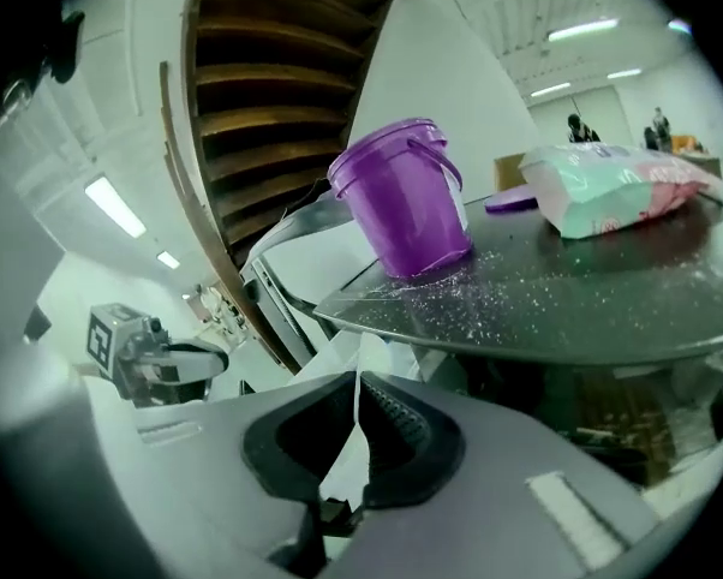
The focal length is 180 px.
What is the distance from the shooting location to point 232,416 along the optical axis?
0.051 metres

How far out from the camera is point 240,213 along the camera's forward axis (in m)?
1.208

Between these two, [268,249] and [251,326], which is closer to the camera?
[268,249]

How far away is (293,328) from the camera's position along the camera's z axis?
2.293ft

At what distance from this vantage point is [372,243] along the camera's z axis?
0.243 meters

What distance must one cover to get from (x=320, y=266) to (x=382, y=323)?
1.307 feet

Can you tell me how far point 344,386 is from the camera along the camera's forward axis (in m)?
0.095

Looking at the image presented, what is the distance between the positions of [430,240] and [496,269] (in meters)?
0.078

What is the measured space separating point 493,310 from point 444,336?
0.039m

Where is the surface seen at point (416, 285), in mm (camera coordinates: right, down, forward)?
(61, -5, 199)

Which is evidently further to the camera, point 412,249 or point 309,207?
point 309,207

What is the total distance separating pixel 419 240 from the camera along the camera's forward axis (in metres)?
0.197

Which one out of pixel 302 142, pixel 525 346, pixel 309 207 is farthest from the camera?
pixel 302 142

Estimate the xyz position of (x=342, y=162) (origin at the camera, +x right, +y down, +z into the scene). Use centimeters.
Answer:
(-2.1, -14.0, 17.5)

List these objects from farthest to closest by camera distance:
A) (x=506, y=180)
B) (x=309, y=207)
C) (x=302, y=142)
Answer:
(x=302, y=142) > (x=506, y=180) > (x=309, y=207)

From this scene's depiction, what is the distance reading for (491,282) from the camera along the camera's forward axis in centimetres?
13.3

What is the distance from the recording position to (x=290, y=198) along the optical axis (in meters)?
1.564

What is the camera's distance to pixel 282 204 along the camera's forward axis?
1.521 m

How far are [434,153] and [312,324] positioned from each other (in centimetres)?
58.7

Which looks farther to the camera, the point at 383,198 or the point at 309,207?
the point at 309,207

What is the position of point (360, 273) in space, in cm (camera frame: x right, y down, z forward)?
(-0.1, -3.2, 35.3)

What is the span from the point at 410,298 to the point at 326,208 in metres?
0.441

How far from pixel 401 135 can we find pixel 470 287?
0.160 meters
